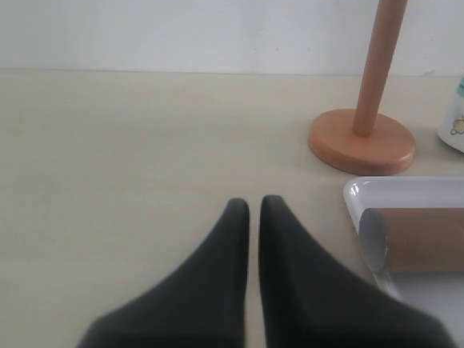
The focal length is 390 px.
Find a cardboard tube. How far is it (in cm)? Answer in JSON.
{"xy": [402, 239], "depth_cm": 29.7}
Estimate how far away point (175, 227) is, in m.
0.368
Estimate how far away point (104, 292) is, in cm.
30.7
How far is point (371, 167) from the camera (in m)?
0.442
